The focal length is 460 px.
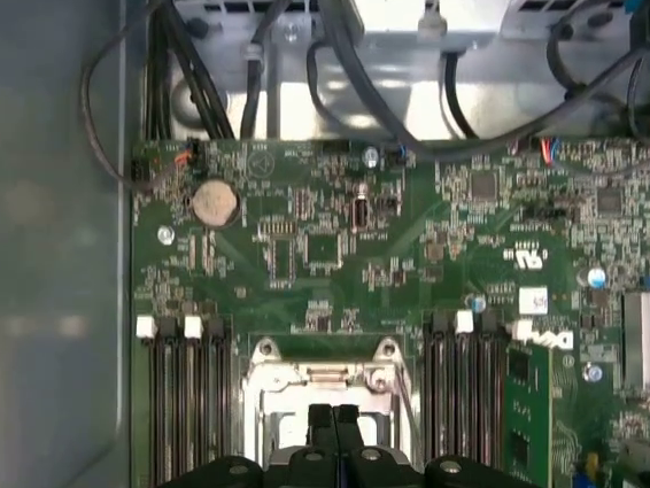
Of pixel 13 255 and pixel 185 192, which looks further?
pixel 185 192

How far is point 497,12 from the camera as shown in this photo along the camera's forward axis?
131mm

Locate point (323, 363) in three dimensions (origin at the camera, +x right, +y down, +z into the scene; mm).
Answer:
(-1, 53, 203)

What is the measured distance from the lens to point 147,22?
220mm

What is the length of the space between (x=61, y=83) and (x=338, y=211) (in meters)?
0.12

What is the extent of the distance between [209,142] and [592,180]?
17.7 cm

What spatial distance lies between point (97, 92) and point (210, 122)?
0.177ft

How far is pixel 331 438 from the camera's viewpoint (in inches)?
5.14

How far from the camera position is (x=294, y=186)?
21.0 cm

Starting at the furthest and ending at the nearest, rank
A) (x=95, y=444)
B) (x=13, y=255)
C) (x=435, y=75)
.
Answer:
(x=435, y=75), (x=95, y=444), (x=13, y=255)

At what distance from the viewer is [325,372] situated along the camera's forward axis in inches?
7.95

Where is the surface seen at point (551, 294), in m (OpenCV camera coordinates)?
(0.104, 0.023, 0.211)

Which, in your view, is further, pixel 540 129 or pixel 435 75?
pixel 435 75

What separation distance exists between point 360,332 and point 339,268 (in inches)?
1.21

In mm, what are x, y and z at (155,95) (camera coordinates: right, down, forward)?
(-84, -74, 223)

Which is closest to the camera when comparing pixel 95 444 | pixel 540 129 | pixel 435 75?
pixel 95 444

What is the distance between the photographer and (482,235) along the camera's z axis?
211mm

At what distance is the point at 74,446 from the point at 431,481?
130 millimetres

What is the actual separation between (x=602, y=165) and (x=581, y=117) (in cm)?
2.7

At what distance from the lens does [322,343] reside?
0.21 meters

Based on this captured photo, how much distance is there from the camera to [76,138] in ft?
0.54

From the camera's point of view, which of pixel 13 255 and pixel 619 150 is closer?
pixel 13 255

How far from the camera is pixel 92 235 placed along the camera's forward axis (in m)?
0.18
